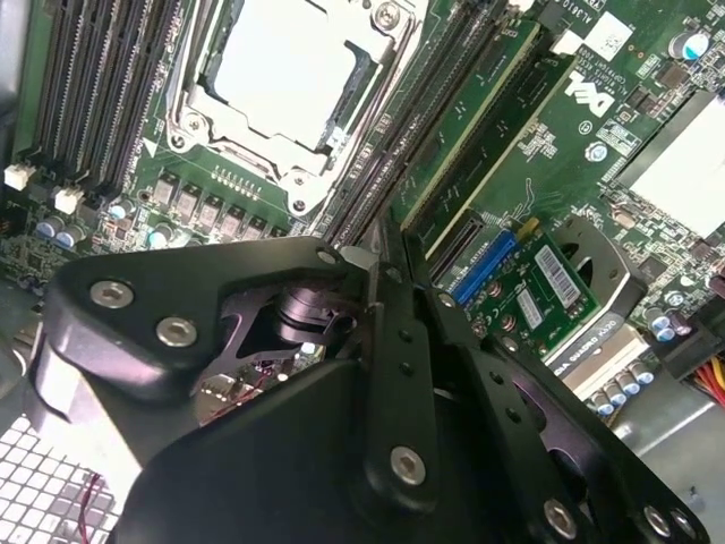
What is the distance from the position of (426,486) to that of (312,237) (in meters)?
0.07

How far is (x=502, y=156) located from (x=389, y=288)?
0.07m

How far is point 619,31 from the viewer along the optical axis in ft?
0.52

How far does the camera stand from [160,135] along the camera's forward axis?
0.18 m

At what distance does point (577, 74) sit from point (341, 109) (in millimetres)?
89

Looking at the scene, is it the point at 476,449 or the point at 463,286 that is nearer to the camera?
the point at 476,449

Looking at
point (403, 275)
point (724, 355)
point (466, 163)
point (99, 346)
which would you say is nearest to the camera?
point (99, 346)

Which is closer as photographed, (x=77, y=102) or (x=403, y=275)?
(x=403, y=275)

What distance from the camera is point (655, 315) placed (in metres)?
0.21

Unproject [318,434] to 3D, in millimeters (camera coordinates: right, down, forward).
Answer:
(-7, 26, 70)

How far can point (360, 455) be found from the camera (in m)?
0.06

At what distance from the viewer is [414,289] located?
131 mm

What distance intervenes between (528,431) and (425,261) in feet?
0.24

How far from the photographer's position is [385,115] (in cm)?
17.5

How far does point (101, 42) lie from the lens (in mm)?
165

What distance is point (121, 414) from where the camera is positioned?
66mm

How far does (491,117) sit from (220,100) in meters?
0.10

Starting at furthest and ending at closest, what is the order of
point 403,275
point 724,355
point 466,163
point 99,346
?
point 724,355, point 466,163, point 403,275, point 99,346

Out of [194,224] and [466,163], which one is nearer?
[466,163]

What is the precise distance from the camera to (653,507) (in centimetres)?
8.3

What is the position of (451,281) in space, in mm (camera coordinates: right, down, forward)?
(43, 6, 214)

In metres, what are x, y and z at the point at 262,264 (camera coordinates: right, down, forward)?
(-0.022, -0.001, 0.100)

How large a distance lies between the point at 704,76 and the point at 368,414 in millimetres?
182
